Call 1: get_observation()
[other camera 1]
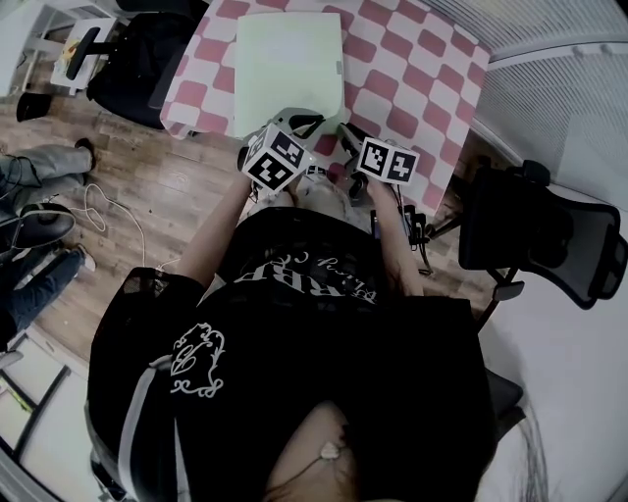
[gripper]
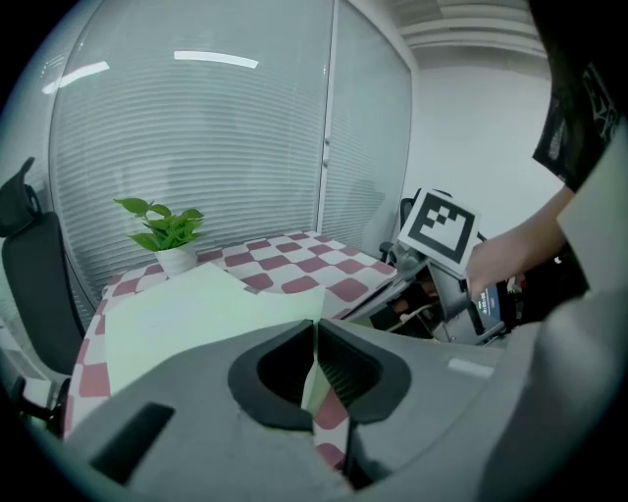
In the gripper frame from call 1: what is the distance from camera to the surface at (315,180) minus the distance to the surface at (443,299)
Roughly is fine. Around 58 centimeters, I think.
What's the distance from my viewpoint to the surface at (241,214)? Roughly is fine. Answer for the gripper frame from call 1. Somewhere near 53 centimeters.
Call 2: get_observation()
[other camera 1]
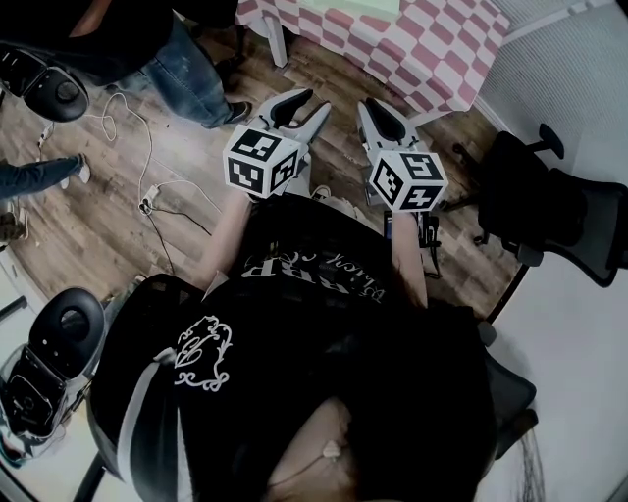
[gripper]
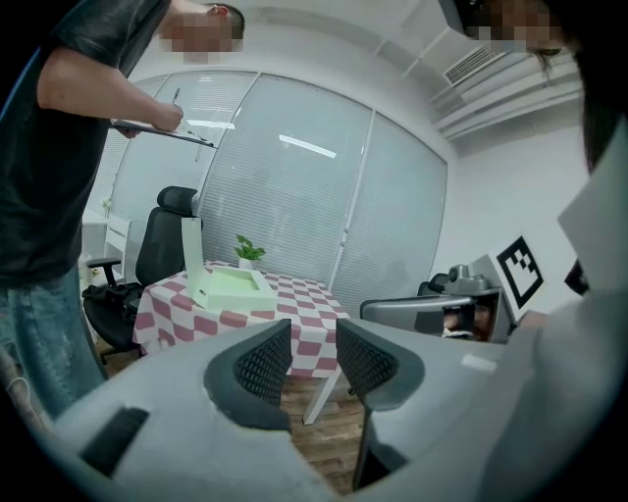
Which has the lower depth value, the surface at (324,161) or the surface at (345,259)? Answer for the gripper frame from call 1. The nearer one is the surface at (345,259).
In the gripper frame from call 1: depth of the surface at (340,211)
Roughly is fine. That's 86 centimeters.
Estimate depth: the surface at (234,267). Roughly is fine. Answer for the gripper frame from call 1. I'd estimate 39 centimeters.
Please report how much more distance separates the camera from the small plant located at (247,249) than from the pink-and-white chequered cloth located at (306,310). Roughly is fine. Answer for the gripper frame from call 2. Something like 23 centimeters.
